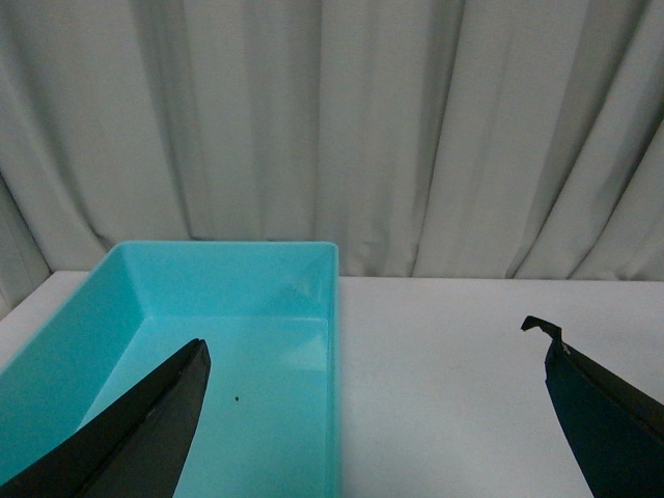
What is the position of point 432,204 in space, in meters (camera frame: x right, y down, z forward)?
(0.121, -0.061, 0.501)

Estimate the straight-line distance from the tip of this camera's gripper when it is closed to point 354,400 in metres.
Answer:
0.322

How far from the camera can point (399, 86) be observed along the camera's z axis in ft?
1.390

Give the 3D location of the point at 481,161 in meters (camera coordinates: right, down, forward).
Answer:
(0.168, -0.105, 0.461)

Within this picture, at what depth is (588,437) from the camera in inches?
3.34

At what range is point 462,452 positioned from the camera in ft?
1.171

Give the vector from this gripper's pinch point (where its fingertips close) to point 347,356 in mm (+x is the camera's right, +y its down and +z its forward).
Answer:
(8, 89, 349)

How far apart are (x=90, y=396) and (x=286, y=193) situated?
0.966 ft

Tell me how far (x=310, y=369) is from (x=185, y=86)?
327mm

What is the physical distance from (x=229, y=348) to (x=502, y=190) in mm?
361

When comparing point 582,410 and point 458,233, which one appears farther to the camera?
point 458,233

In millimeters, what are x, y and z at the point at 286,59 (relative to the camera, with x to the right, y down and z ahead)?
(-45, -198, 418)

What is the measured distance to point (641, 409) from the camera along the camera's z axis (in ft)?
0.245

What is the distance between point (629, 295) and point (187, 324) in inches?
22.80

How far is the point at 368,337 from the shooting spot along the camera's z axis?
0.477 meters

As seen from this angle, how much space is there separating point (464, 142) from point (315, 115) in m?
0.164

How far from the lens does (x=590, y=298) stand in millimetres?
548

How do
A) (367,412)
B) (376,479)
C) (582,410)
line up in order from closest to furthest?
(582,410), (376,479), (367,412)

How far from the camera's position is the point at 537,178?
0.476 metres

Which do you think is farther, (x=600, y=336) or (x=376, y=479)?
(x=600, y=336)

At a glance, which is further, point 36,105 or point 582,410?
point 36,105

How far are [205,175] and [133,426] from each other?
0.452 meters

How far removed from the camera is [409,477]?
337 millimetres

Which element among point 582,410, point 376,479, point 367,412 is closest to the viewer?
point 582,410

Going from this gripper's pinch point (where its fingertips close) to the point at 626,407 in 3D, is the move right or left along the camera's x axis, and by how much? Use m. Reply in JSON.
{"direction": "right", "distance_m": 0.045}

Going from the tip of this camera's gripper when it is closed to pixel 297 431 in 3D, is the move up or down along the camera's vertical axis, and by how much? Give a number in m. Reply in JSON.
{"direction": "down", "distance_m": 0.135}

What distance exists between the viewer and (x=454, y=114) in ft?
1.417
